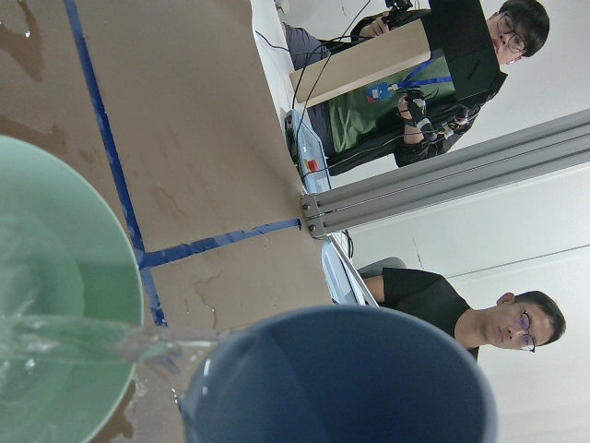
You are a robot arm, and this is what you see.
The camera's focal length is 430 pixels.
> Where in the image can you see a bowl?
<83, 268>
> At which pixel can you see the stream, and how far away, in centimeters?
<83, 337>, 20 cm
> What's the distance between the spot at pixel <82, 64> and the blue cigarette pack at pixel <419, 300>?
no blue cigarette pack in this image
